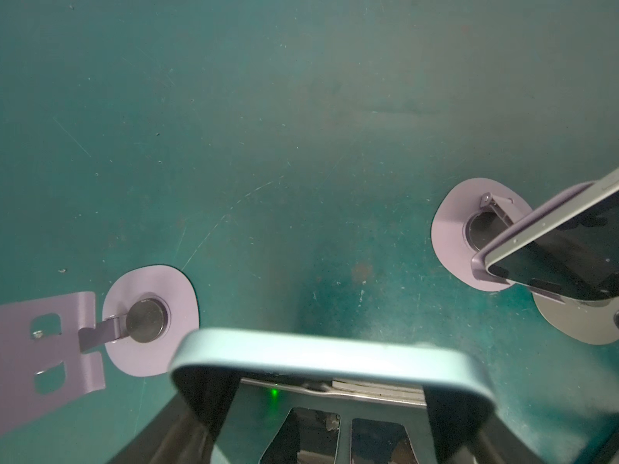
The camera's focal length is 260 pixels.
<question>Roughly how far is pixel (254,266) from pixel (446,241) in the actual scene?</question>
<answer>16.2 centimetres</answer>
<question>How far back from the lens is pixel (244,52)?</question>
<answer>24.1 centimetres</answer>
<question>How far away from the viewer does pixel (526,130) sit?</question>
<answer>21.2 centimetres</answer>
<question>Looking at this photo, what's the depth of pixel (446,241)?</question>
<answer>21.0 centimetres</answer>
